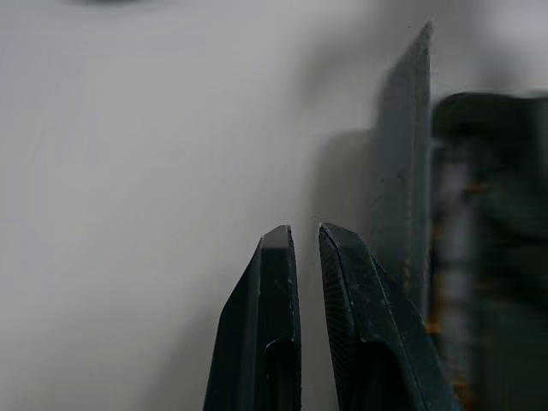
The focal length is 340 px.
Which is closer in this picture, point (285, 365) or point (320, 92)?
point (285, 365)

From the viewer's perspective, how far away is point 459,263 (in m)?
0.13

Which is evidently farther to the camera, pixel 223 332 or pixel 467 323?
pixel 467 323

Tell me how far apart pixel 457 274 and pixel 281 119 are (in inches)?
4.52

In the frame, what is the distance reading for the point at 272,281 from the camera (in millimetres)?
71

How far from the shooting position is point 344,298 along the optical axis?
0.07 m

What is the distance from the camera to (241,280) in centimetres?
7.3

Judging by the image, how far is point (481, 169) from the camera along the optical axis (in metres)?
0.14

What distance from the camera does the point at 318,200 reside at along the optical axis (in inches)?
6.12

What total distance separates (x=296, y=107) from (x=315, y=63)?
0.04m

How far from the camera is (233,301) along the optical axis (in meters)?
0.07

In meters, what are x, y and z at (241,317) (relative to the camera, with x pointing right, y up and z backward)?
(-0.007, -0.021, -0.065)

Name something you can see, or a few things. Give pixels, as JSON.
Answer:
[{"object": "lid", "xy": [402, 171]}]

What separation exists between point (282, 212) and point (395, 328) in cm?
10.0

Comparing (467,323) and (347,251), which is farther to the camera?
(467,323)

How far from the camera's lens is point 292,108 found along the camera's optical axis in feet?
0.61

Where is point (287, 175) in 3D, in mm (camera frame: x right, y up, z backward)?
(6, 16, -167)

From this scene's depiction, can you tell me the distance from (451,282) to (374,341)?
8.3 cm
